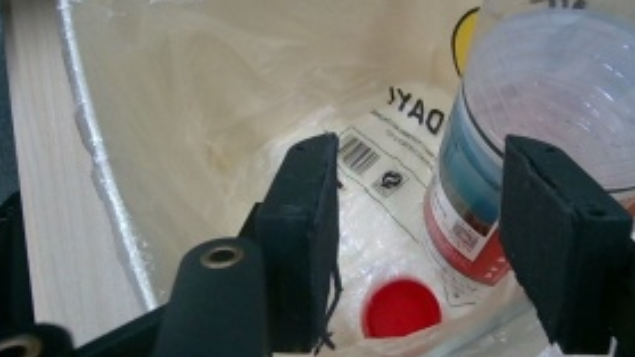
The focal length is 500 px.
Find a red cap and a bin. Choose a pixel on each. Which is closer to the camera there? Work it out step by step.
Red cap: at (403, 308), depth: about 22.3 cm
Bin: at (101, 96), depth: about 12.7 cm
Compare the depths: 12.7 < 22.3
Closer to the camera: bin
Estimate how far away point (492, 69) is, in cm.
13.3
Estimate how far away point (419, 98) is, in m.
0.285
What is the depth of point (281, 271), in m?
0.073
